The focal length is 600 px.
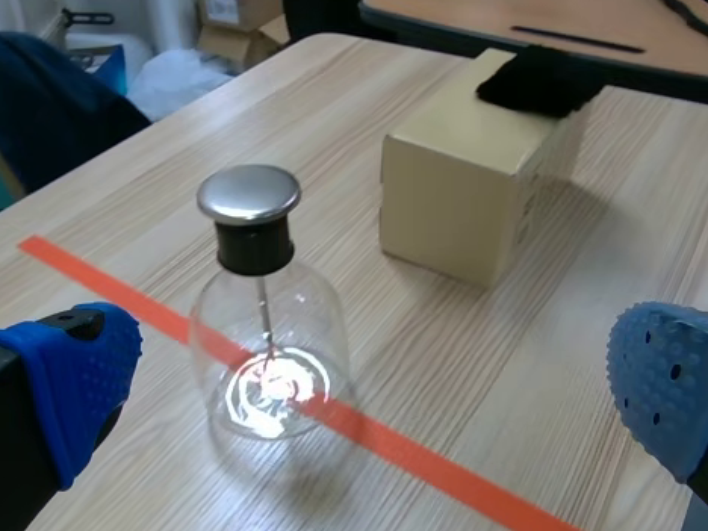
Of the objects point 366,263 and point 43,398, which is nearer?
point 43,398

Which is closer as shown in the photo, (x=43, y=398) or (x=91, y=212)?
(x=43, y=398)

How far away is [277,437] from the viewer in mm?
348

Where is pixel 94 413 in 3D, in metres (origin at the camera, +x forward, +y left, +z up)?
(0.095, 0.043, -0.024)

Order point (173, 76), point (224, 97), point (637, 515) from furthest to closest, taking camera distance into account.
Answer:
point (173, 76) → point (224, 97) → point (637, 515)

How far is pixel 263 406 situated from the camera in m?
0.33

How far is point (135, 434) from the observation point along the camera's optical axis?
358mm

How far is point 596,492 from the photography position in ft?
1.06

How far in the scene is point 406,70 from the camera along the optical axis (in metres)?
0.74

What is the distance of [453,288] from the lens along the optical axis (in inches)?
17.74

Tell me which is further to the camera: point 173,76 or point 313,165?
point 173,76

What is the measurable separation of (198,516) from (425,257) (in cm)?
24.8

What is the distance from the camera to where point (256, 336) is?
1.027ft

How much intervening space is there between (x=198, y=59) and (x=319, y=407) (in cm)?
222.2

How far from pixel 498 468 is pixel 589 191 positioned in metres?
0.30

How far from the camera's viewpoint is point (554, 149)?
0.45 meters

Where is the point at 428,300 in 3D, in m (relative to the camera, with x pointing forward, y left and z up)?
(0.441, -0.055, -0.026)

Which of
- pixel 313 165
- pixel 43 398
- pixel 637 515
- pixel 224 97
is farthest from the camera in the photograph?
pixel 224 97

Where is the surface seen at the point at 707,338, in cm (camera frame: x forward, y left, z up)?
(8.6, -5.1, -1.0)

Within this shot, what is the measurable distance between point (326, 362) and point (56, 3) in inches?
96.71

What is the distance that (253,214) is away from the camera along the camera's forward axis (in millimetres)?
267

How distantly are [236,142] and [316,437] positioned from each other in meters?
0.37

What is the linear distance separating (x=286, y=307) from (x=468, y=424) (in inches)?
5.37
